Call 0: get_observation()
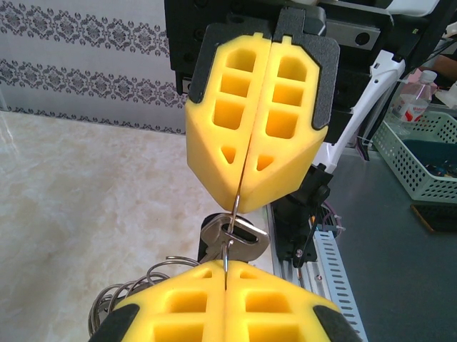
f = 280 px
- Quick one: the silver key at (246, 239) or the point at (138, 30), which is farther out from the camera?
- the point at (138, 30)
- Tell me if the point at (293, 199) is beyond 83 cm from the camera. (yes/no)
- no
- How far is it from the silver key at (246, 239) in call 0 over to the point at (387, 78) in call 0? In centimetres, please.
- 40.0 cm
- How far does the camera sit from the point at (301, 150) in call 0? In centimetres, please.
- 9.4 cm
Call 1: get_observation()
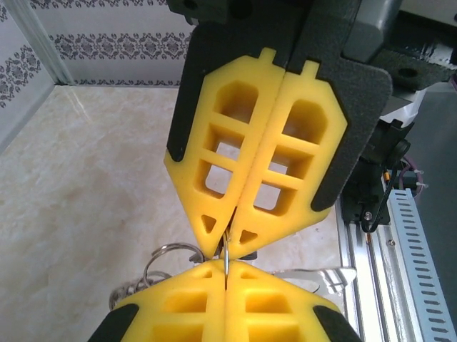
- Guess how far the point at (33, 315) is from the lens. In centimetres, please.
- 40.4 cm
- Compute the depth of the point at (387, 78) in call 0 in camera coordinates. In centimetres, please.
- 40.0 cm
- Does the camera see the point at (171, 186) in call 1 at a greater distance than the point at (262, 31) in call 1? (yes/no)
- yes
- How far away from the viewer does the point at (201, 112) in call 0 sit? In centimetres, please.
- 9.8 cm
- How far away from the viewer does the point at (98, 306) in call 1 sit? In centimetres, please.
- 40.5 cm
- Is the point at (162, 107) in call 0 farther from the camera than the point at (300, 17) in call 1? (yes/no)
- yes
